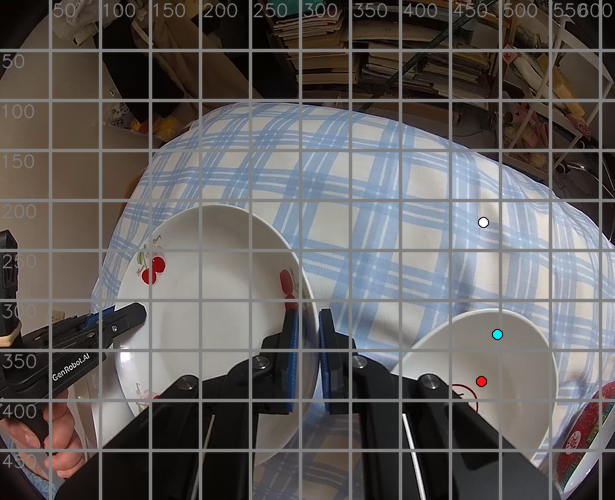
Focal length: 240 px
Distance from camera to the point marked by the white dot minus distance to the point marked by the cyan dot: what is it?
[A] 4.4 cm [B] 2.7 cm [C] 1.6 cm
[A]
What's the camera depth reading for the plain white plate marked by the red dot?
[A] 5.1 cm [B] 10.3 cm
[B]
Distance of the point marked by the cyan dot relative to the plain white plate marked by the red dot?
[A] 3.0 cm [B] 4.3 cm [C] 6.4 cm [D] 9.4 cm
[B]
